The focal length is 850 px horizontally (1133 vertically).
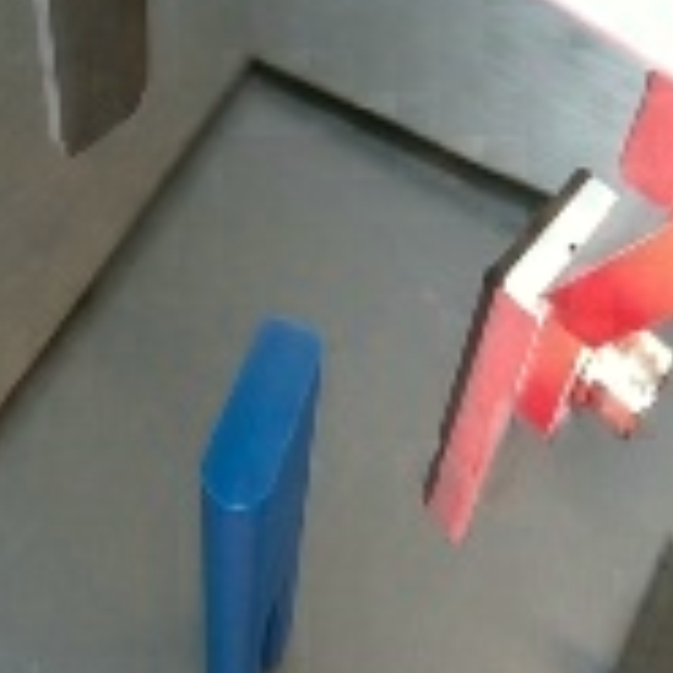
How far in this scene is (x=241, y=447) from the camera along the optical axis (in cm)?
17.3

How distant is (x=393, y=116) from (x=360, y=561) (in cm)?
16.2

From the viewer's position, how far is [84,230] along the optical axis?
0.316 metres

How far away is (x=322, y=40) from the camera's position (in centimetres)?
38.7

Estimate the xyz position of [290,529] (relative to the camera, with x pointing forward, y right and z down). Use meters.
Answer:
(0.207, -0.011, 0.035)

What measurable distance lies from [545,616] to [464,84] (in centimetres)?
17.4

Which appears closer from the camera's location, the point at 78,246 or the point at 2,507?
the point at 2,507

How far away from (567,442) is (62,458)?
17.7 cm

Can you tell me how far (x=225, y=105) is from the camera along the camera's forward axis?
38.7cm

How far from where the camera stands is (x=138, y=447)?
290 millimetres

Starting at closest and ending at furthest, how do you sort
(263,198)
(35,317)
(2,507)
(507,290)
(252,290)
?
(507,290) < (2,507) < (35,317) < (252,290) < (263,198)

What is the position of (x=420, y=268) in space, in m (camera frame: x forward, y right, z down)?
(0.350, 0.032, -0.020)

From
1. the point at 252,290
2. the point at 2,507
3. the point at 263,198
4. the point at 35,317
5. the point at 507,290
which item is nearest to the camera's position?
the point at 507,290

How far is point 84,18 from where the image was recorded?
0.435 ft

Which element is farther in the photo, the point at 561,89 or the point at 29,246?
the point at 561,89

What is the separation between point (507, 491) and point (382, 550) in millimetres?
48

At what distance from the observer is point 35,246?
0.982ft

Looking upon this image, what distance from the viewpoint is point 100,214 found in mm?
322

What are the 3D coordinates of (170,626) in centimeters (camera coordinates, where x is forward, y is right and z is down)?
(25.7, -5.1, 6.8)

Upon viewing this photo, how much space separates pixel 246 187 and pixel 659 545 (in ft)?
0.614

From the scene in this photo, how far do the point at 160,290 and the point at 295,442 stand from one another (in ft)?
0.528

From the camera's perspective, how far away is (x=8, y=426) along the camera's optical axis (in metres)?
0.287
